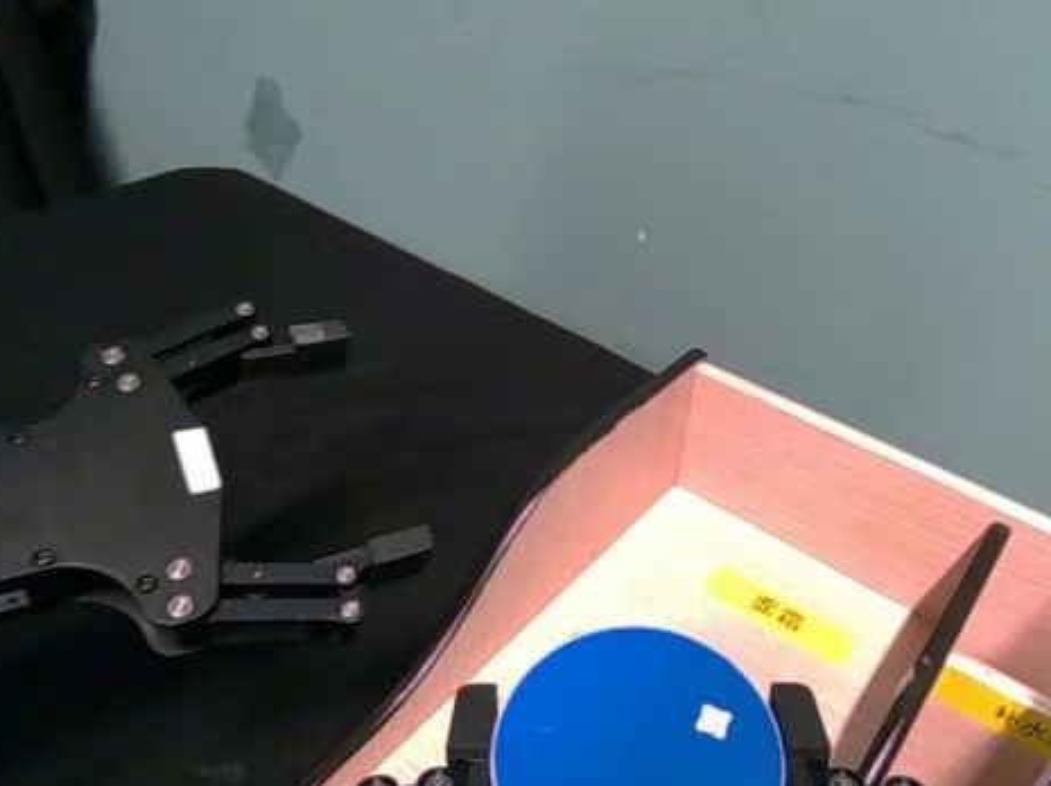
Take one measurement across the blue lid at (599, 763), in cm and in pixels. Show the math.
Real size ≈ 4.6 cm
Opposite edges: (493, 763), (783, 763)
Size in the image = 783 − 493 = 290 px
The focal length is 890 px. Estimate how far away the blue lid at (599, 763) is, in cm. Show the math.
Depth = focal length × real size ÷ size in the image = 890 × 4.6 ÷ 290 = 14.1 cm
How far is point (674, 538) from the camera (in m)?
0.31
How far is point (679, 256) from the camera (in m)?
0.49
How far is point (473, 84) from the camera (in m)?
0.52
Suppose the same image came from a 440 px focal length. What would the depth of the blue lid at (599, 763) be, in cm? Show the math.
Depth = focal length × real size ÷ size in the image = 440 × 4.6 ÷ 290 = 7.0 cm
